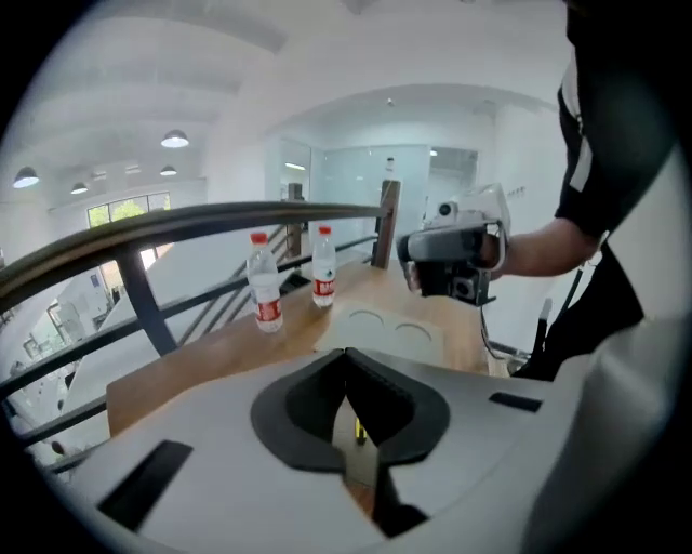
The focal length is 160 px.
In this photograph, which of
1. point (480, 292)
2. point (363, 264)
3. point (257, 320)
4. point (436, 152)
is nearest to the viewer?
point (480, 292)

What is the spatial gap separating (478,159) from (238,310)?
14.987ft

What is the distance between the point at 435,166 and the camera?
2755 millimetres

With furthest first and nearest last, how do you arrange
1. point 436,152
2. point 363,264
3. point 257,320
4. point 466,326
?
point 436,152, point 363,264, point 466,326, point 257,320

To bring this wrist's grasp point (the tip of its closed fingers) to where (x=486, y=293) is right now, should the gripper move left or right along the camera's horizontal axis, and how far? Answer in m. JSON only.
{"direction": "right", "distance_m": 0.176}

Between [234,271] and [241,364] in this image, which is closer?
[241,364]

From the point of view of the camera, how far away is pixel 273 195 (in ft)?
9.529

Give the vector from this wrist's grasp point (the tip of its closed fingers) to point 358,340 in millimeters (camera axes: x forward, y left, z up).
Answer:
(195, -19, -78)

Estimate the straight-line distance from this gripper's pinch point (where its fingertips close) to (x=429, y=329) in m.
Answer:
0.303

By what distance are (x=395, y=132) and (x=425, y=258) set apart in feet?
12.911

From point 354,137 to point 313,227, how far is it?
2.378 meters

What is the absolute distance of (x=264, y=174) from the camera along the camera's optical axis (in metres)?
2.611

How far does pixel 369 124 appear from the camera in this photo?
2826 mm

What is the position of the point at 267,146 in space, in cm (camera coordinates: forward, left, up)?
(242.8, 142.6, 235.1)

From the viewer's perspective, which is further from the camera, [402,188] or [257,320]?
[402,188]

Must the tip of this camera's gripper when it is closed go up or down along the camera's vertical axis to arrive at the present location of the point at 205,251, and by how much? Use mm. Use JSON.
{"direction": "up", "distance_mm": 298}

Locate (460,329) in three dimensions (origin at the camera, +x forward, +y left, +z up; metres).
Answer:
(0.402, -0.333, -0.163)

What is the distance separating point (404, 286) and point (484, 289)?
479 millimetres

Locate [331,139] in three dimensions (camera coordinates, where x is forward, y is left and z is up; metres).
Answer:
(3.383, 0.324, 3.322)

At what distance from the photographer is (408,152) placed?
8.922 ft

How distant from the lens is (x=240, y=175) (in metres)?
3.026

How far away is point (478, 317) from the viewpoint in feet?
1.475

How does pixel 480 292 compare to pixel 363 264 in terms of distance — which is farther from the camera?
pixel 363 264

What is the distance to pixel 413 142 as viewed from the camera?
258.4 cm

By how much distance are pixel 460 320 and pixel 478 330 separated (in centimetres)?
6.4

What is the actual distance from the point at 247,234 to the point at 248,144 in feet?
7.640

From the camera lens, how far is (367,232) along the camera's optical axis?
3.889 meters
